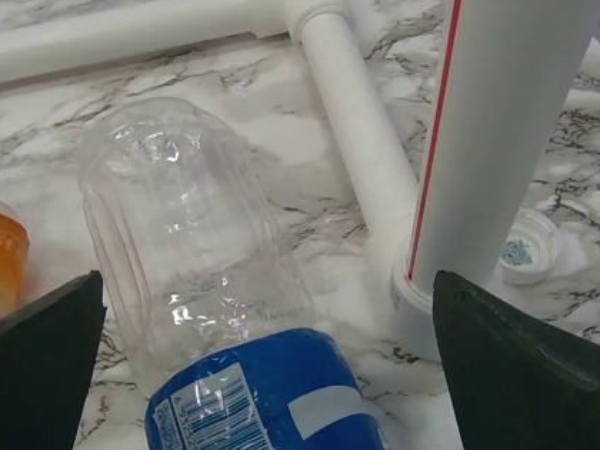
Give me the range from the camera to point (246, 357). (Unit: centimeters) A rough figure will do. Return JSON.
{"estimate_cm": 15}
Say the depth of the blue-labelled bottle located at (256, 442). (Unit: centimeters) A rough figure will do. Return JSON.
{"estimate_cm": 14}
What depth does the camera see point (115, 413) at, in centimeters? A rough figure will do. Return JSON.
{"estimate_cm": 20}
